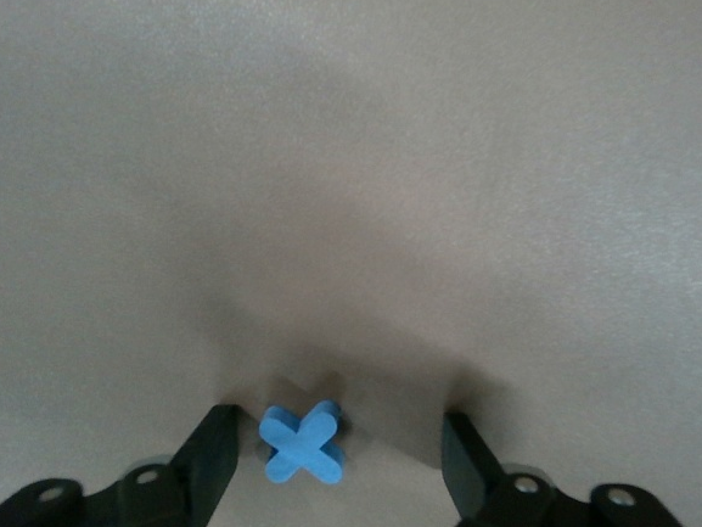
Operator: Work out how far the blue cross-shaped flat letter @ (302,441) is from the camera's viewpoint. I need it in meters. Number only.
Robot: 0.142
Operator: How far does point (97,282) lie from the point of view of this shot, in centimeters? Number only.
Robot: 14.7
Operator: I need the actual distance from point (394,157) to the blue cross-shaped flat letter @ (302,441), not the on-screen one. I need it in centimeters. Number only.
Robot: 8.8
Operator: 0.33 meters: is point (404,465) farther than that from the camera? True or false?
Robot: False.
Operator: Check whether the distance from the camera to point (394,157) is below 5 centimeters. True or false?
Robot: False.
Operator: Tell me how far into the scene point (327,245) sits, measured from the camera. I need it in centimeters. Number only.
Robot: 13.7
